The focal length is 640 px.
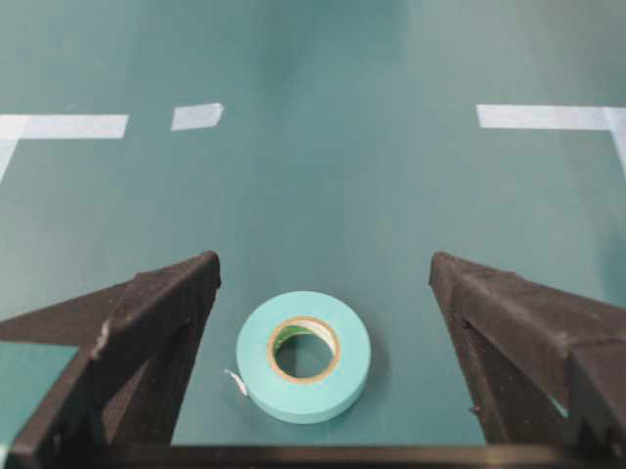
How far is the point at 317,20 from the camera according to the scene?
400mm

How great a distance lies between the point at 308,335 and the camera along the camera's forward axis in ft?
0.89

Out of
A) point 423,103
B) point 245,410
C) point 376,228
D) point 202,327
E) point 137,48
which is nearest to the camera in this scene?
point 202,327

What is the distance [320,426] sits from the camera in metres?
0.25

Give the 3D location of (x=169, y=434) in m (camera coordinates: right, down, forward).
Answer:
(-0.027, 0.037, 0.122)

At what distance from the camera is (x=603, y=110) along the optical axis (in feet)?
1.14

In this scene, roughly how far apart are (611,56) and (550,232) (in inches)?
5.67

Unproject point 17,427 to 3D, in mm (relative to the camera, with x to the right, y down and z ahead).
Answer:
(-36, 23, 78)

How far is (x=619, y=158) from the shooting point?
32.7 cm

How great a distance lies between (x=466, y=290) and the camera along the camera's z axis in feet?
0.42

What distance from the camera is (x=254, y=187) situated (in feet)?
1.05

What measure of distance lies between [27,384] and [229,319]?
0.20 meters

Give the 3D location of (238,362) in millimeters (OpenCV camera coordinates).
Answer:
(-28, 47, 250)

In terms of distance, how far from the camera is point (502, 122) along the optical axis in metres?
0.34

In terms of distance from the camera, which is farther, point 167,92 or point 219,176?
point 167,92

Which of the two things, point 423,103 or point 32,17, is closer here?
point 423,103

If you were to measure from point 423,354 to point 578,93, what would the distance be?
7.48 inches

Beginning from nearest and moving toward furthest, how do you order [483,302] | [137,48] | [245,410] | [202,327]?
[483,302]
[202,327]
[245,410]
[137,48]

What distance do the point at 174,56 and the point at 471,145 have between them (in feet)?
0.60

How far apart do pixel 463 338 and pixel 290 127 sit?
0.23 metres

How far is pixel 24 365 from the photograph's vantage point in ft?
0.27

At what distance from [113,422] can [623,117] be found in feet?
1.06
